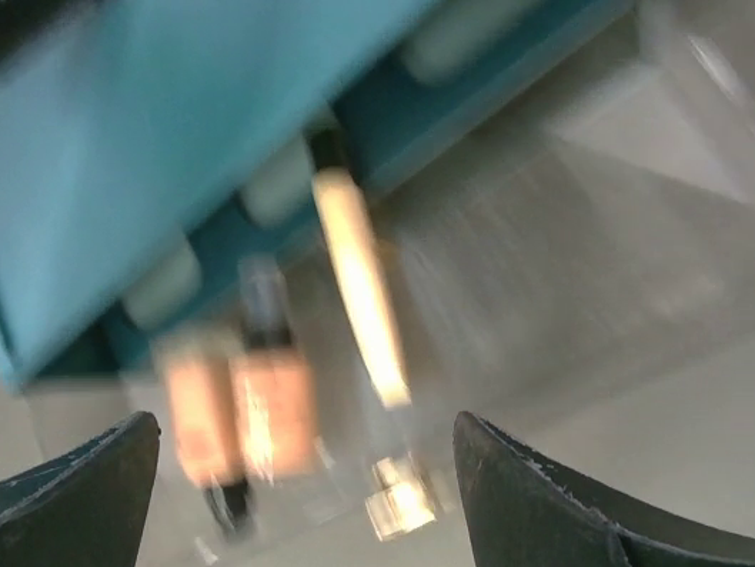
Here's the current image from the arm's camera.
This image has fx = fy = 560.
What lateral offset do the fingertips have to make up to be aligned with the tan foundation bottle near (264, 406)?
2.1 centimeters left
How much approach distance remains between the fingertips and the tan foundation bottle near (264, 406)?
6.2 centimeters
